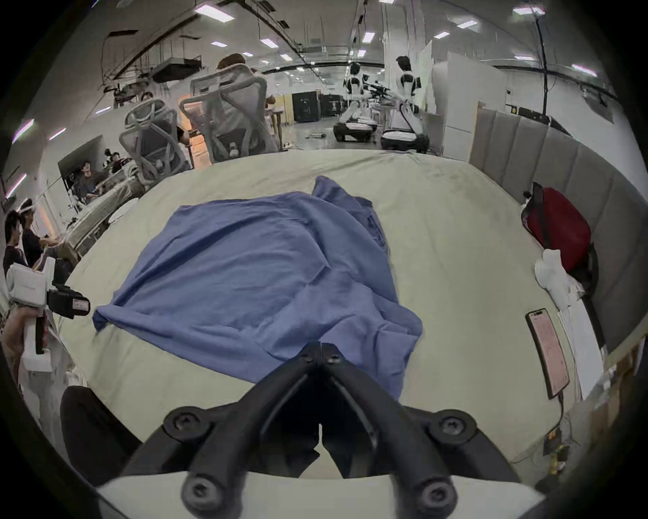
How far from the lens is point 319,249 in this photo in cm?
31.8

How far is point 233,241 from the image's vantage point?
0.367 metres

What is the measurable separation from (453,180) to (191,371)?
88.2 cm

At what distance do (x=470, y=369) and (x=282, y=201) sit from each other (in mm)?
494

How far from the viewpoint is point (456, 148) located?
211.8 cm

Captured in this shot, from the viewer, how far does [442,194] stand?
0.491 m

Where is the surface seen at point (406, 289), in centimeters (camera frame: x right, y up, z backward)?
(12.2, -4.5, -26.7)

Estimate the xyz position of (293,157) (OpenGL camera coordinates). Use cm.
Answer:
(-13.8, 46.2, -79.1)

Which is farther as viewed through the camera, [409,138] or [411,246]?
[409,138]

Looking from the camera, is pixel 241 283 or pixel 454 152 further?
pixel 454 152

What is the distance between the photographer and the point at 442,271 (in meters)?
0.286

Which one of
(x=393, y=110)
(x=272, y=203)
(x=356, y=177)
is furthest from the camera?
(x=393, y=110)

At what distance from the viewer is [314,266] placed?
0.297m

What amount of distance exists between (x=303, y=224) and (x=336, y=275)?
159 mm

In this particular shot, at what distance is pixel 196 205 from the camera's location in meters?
0.507

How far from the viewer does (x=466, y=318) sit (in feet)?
0.725

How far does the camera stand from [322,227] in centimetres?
35.4

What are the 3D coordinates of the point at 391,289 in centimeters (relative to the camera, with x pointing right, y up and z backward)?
(9.4, -4.2, -25.6)

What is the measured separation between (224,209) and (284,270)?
1.007 ft

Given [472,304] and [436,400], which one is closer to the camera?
[436,400]

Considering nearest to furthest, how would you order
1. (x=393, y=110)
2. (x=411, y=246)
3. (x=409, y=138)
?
(x=411, y=246)
(x=409, y=138)
(x=393, y=110)

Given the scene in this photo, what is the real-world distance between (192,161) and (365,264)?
198.5cm

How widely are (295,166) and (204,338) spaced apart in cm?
67.8
